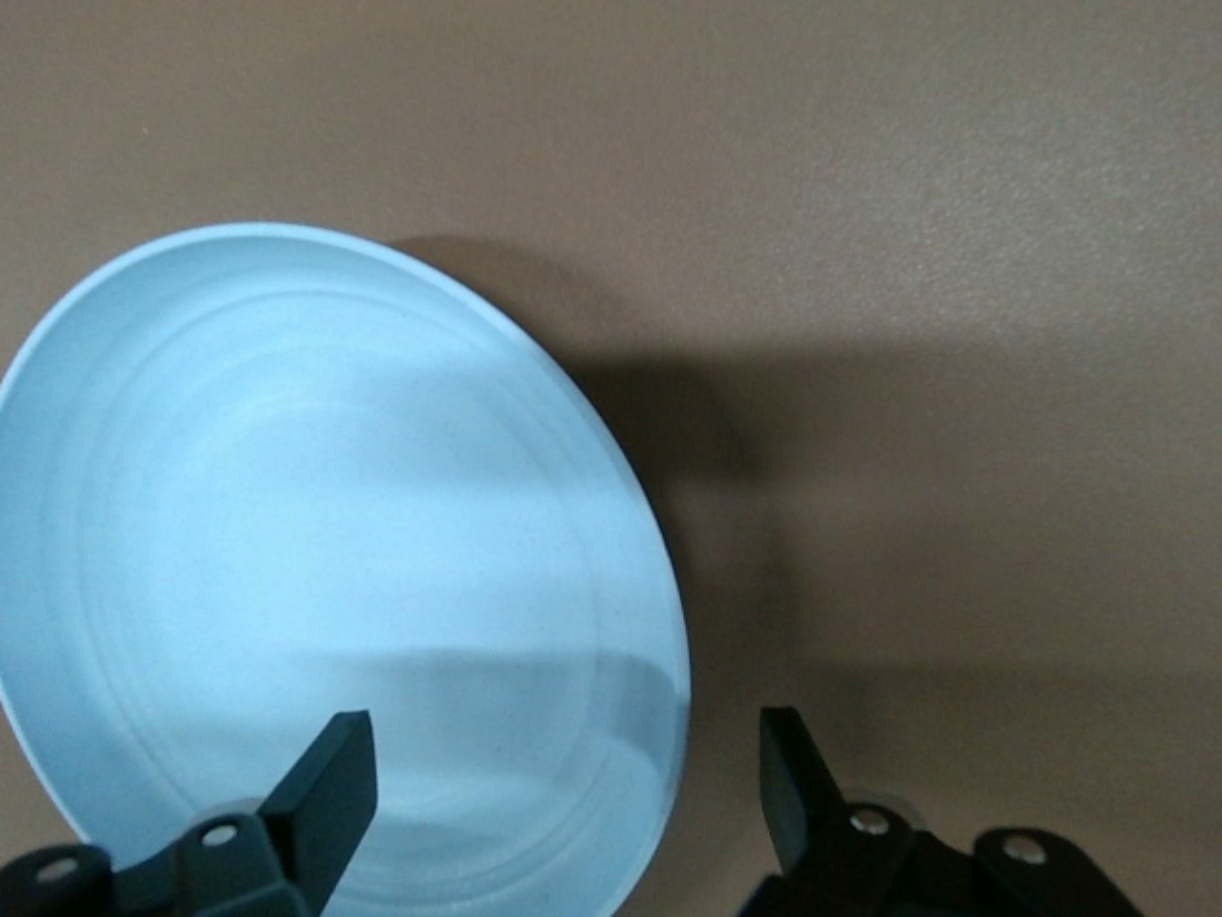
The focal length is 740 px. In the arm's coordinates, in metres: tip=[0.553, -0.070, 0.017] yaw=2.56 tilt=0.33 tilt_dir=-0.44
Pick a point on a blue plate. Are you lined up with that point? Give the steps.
Blue plate: pixel (308, 488)
Where the gripper would land: (595, 692)
Error right in the image ≈ -0.081 m
Error up in the image ≈ 0.047 m
Image right, in the arm's axes = (cos(yaw), sin(yaw)) = (cos(2.56), sin(2.56)) = (-0.836, 0.549)
Image up, in the arm's axes = (-sin(yaw), cos(yaw)) = (-0.549, -0.836)
Move = error right * image right + error up * image up = -0.081 * (-0.836, 0.549) + 0.047 * (-0.549, -0.836) = (0.042, -0.084) m
New position = tip + move = (0.553, -0.070) + (0.042, -0.084) = (0.595, -0.154) m
Length of the move = sqrt(0.042^2 + (-0.084)^2) = 0.094 m
Lined up (within 0.02 m)? 0.094 >= 0.02, so no
